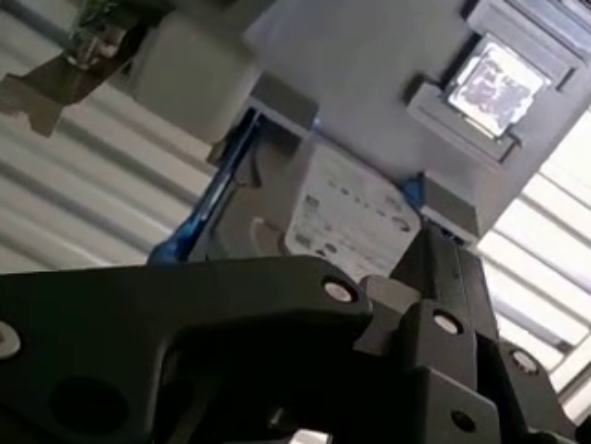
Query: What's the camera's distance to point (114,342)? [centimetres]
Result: Approx. 8.1 centimetres.
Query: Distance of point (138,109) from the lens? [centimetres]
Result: Approx. 37.6 centimetres.
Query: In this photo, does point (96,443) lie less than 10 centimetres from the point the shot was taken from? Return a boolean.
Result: True
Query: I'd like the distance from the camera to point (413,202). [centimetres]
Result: Approx. 35.1 centimetres.
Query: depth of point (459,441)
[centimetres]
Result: Approx. 8.2 centimetres.
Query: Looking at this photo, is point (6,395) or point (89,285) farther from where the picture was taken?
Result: Point (89,285).
